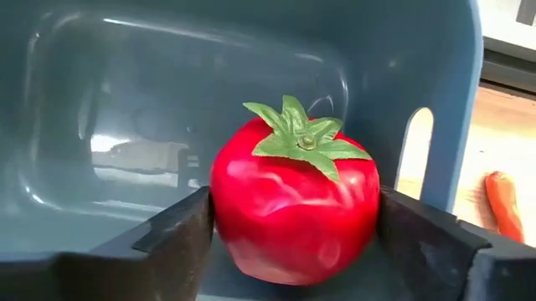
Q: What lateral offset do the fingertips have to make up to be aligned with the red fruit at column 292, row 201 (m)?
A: 0.004 m left or so.
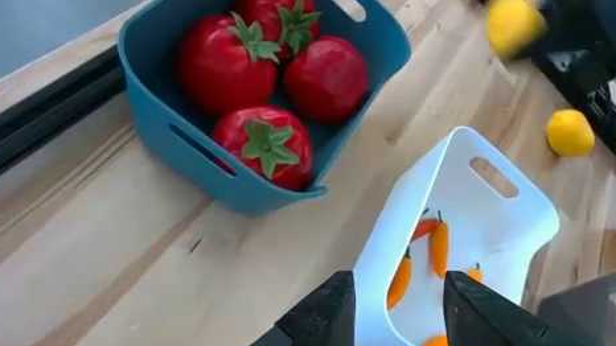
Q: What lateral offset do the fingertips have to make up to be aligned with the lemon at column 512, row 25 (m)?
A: 0.118 m right or so.
